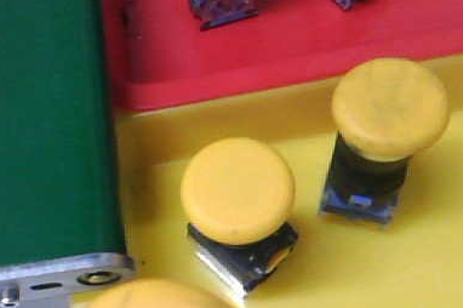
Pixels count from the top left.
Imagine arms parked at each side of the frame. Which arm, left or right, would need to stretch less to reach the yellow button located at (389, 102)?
right
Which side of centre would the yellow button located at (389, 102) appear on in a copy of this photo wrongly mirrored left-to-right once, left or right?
left
